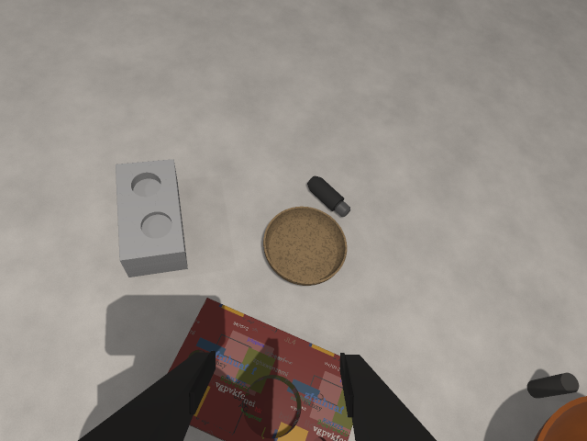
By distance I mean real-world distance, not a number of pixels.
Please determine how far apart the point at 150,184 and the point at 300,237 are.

Roughly 16.0 cm.

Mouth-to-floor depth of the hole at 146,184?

Roughly 1.1 cm.

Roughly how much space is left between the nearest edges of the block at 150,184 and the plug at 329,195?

Roughly 13.9 cm.

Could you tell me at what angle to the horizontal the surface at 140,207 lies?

Roughly 0 deg.

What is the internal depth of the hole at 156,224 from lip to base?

Roughly 0.6 cm.

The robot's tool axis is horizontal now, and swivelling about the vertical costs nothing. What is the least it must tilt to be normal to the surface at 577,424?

Roughly 29 deg.

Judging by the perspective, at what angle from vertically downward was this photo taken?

Roughly 29 deg.

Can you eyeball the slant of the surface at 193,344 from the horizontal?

Roughly 0 deg.

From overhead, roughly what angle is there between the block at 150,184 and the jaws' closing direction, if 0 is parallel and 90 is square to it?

Roughly 76 deg.

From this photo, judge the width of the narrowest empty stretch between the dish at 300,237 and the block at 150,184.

Roughly 7.5 cm.

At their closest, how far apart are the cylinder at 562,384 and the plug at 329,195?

Roughly 24.2 cm.

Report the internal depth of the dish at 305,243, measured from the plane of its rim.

Roughly 1.5 cm.

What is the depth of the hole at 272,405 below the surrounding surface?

Roughly 2.1 cm.

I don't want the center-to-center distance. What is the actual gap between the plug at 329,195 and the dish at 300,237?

Roughly 1.5 cm.

